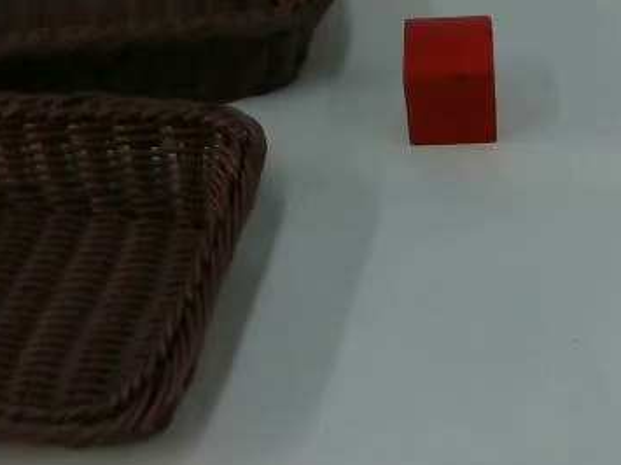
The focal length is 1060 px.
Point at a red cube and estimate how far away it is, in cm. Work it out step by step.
Pixel: (452, 83)
Edges: (447, 18), (451, 144)
Span in pixels = √((451 − 447)² + (144 − 18)²) = 126 px
Actual span ≈ 6.7 cm
Distance from the camera = focal length × actual span / span in pixels = 1060 × 6.7 / 126 = 56.4 cm
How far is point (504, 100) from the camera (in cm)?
61.4
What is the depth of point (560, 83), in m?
0.621
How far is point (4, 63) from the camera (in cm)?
55.8
